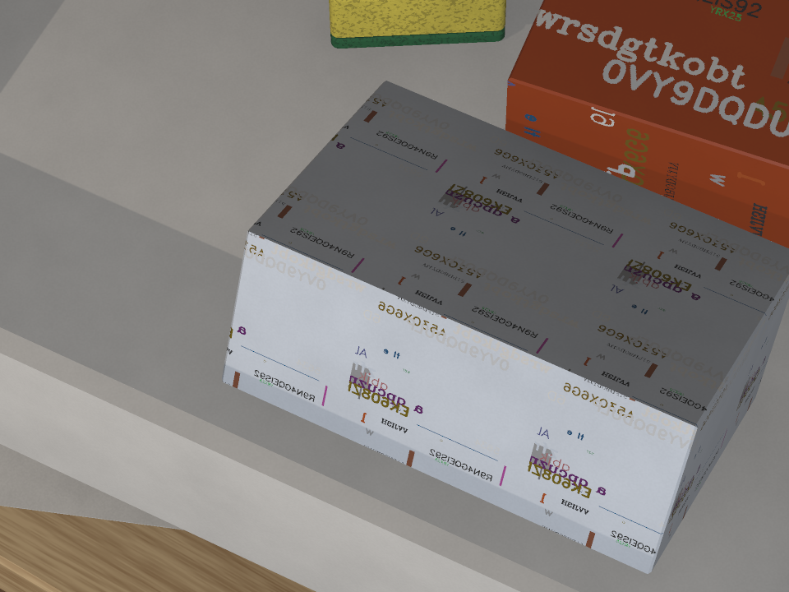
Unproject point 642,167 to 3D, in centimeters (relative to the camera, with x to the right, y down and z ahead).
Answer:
(8.5, -4.4, 97.5)

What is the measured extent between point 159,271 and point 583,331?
0.189 meters

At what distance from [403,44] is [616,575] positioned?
0.228 metres

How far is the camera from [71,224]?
1.027 m

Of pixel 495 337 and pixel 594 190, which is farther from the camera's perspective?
pixel 594 190

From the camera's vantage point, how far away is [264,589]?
95.9 cm

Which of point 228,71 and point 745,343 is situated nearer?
point 745,343

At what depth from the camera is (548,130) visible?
977mm

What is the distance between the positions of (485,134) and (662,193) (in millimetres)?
66

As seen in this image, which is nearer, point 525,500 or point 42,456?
point 525,500

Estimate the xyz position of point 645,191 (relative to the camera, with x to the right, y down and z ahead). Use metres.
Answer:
(0.085, -0.036, 0.961)

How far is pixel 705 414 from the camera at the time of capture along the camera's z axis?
878 mm

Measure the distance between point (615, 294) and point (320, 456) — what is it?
129mm

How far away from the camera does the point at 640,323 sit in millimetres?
906

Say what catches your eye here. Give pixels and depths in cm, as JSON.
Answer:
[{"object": "box", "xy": [508, 321], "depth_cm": 89.5}]

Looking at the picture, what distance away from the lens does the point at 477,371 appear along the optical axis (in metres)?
0.898

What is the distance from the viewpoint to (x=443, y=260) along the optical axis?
91.3 cm

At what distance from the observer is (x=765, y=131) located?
94.9cm
